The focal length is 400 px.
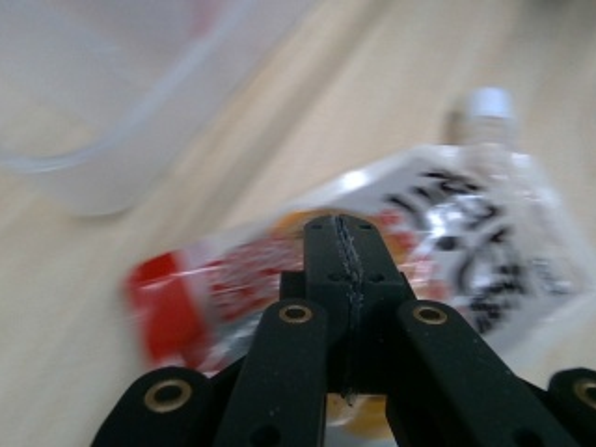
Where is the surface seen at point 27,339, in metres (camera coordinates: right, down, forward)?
(-0.086, 0.037, 0.128)

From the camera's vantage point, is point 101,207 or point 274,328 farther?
point 101,207

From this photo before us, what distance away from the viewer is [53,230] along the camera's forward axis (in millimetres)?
142

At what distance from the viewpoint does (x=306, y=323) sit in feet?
0.206

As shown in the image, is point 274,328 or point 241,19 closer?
point 274,328

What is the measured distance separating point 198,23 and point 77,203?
0.323ft

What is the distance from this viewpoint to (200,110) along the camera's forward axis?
0.158 m

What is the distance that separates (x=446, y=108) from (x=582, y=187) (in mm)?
67

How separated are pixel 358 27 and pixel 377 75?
1.20 inches

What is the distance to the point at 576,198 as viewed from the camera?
0.169 meters

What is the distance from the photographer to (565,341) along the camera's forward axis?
14.5 cm

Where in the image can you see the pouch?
[475, 215]

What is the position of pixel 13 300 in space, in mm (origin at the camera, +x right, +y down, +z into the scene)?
(-93, 25, 132)

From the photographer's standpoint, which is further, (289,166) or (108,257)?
(289,166)

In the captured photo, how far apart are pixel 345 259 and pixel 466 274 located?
8.5cm

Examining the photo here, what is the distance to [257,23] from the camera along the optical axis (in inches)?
6.19

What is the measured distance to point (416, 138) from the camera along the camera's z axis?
172 millimetres

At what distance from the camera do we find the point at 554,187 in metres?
0.170
